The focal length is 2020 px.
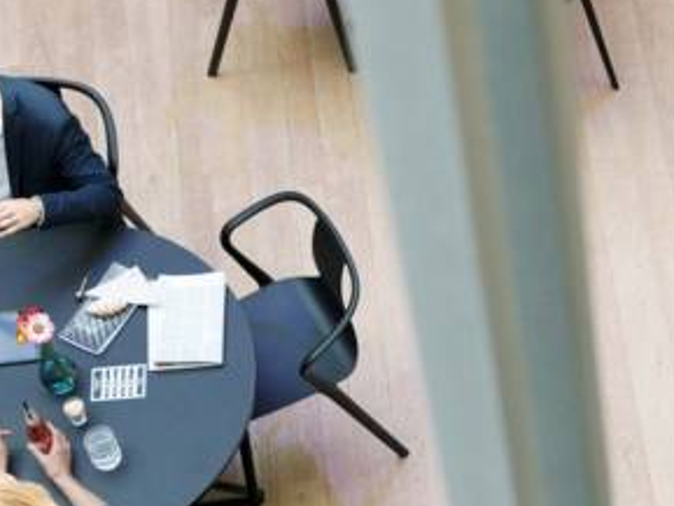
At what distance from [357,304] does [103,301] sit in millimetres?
726

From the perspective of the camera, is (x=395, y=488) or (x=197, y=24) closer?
(x=395, y=488)

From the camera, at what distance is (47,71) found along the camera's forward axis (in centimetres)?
671

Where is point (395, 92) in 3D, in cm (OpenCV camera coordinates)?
(2, -6, 79)

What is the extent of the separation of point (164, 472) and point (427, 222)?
14.2 ft

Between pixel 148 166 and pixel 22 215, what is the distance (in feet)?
3.11

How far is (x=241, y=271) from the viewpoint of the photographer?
20.5 feet

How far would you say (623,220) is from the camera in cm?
608

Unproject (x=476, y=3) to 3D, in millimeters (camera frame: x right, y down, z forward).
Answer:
(54, -96, 778)

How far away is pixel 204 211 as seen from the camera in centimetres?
630

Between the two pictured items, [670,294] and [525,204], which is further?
[670,294]

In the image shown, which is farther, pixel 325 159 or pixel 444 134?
pixel 325 159

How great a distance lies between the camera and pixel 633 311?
5.89 meters

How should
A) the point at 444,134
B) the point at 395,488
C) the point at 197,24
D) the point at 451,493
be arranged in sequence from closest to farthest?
the point at 444,134 < the point at 451,493 < the point at 395,488 < the point at 197,24

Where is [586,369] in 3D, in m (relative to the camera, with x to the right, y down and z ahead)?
(0.12, 0.05, 0.94)

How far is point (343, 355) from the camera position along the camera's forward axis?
5424 mm

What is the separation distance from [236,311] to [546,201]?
4.54 m

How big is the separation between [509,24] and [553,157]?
0.23 ft

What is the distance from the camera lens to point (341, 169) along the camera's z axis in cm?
631

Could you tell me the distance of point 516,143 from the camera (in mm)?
829

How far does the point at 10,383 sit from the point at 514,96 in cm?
459

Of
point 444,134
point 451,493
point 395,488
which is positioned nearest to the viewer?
point 444,134

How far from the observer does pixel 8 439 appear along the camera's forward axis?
205 inches
